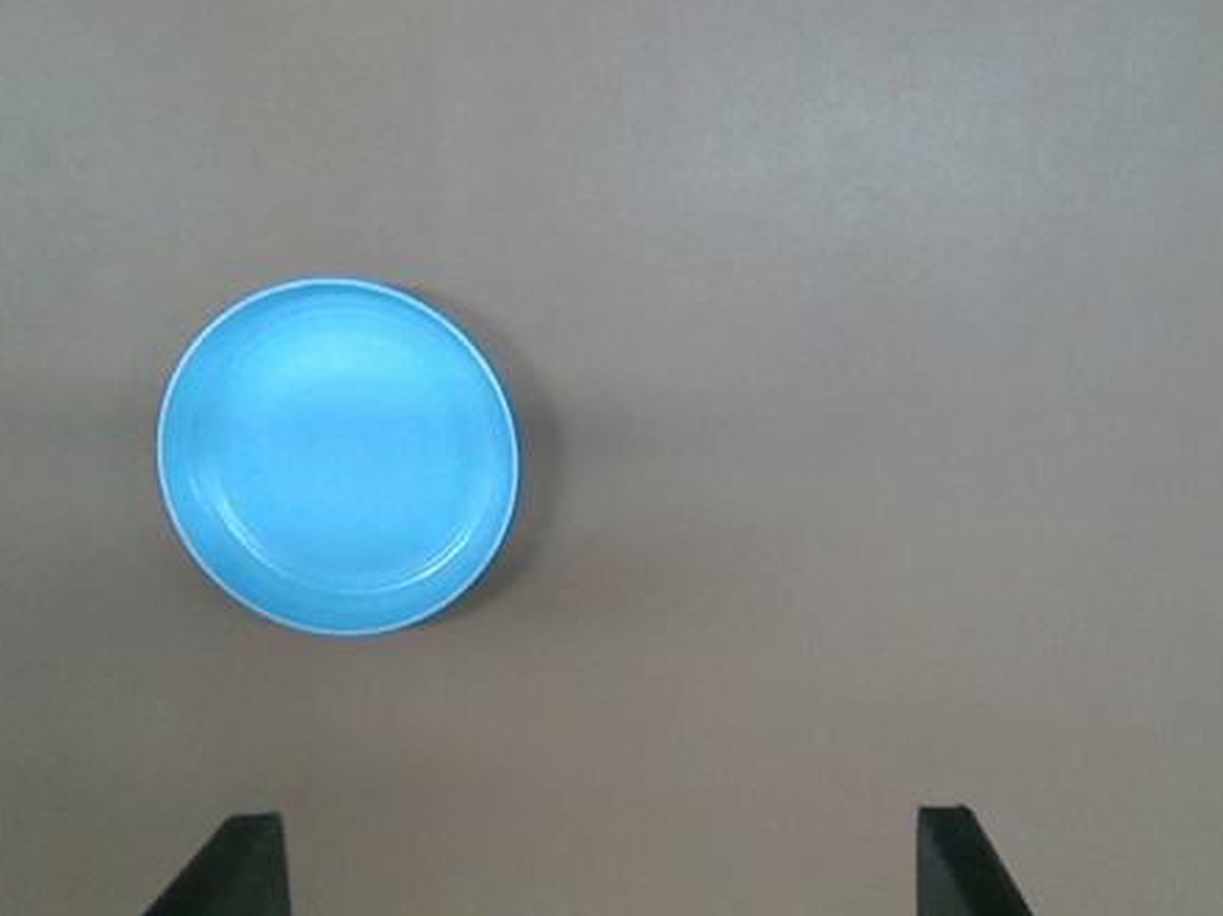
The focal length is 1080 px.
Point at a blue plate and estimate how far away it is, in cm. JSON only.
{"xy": [338, 446], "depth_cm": 59.7}
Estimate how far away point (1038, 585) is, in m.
0.616
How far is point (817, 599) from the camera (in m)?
0.618
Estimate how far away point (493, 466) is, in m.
0.592
